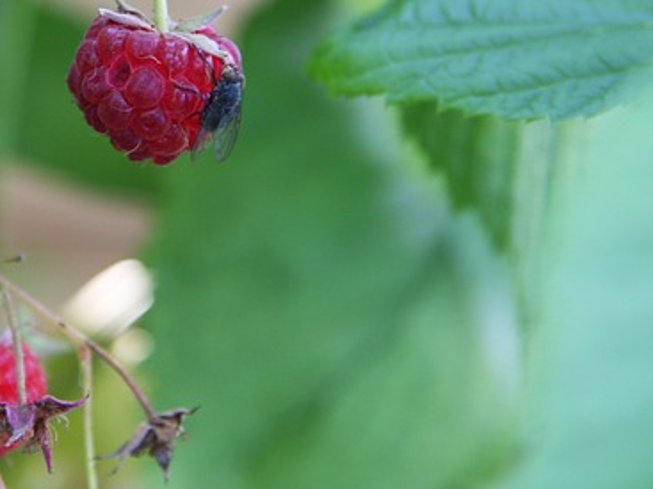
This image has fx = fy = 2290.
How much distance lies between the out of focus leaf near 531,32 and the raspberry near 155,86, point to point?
6.3 cm

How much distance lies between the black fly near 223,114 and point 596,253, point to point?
5.4 cm

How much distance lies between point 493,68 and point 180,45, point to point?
4.8 cm

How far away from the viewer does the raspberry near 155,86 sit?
22.0 cm

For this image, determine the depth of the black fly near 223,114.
22.7 cm

